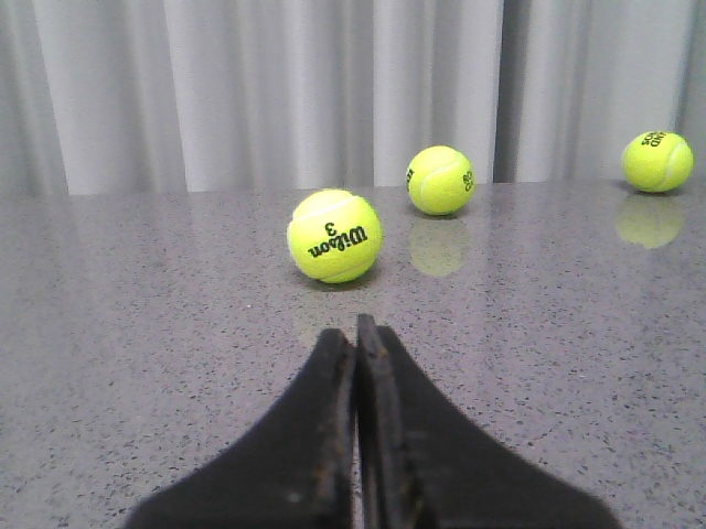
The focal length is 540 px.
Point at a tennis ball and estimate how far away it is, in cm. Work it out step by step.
Position in the image: (334, 231)
Endpoints: (291, 221), (378, 250)
Span in pixels = sqrt((378 - 291)**2 + (250 - 221)**2) = 92 px
Physical span ~ 6.5 cm
Depth = focal length * physical span / span in pixels = 540 * 6.5 / 92 = 38.2 cm
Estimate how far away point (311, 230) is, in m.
0.369
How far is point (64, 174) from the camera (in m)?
0.661
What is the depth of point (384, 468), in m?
0.082
